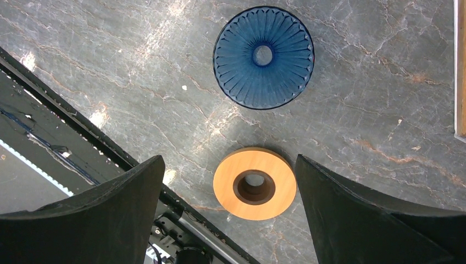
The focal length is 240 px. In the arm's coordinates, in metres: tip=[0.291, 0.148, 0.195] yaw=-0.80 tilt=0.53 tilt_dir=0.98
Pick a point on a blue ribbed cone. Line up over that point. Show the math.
Blue ribbed cone: at (264, 58)
Where the gripper would land: (246, 97)
Gap right in the picture ≈ 0.022 m
Gap up in the picture ≈ 0.050 m
Picture right, in the arm's axes = (cos(yaw), sin(yaw)) = (cos(-0.80), sin(-0.80)) = (0.697, -0.717)
Picture up, in the arm's axes = (-sin(yaw), cos(yaw)) = (0.717, 0.697)
Move = gap right · picture right + gap up · picture up = 0.022 · (0.697, -0.717) + 0.050 · (0.717, 0.697) = (0.051, 0.019) m
New position = tip + move = (0.291, 0.148) + (0.051, 0.019) = (0.342, 0.167) m
Distance to move = √(0.051² + 0.019²) = 0.054 m
Lined up to begin with (within 0.02 m)? 0.054 ≥ 0.02, so no
